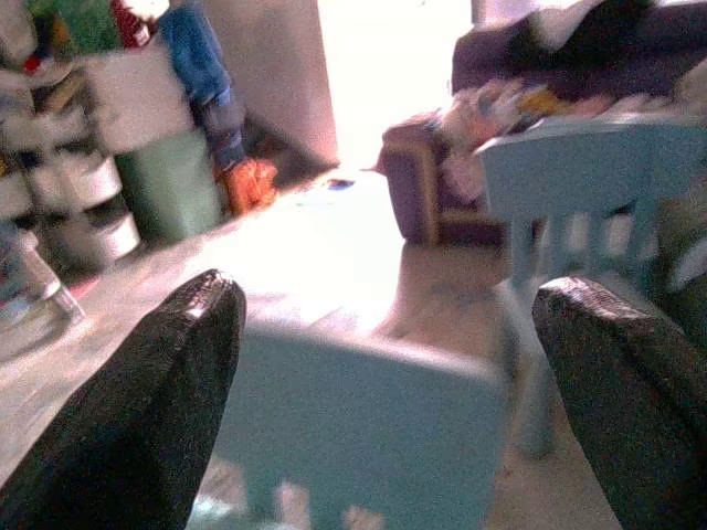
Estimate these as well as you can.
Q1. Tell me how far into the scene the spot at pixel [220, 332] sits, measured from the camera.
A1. Looks like 3.4 inches.

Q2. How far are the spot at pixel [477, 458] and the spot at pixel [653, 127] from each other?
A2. 37.5 inches or so.

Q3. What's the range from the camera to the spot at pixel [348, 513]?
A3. 19.0 inches from the camera.

